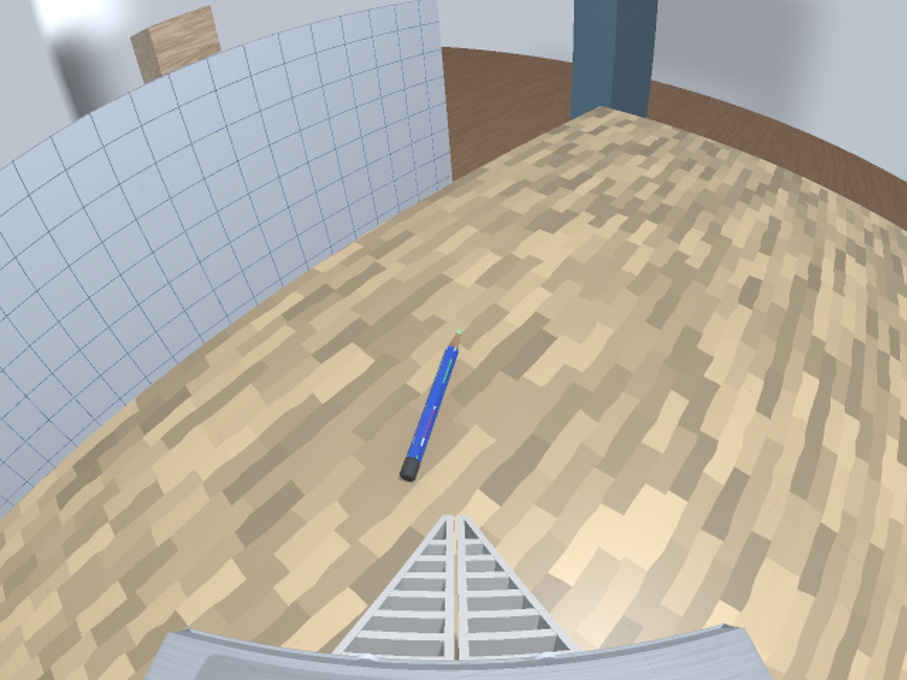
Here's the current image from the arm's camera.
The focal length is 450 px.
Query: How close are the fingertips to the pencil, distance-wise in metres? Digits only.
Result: 0.114
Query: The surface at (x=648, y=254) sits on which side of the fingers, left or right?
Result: right
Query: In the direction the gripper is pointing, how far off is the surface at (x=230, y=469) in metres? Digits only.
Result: 0.091
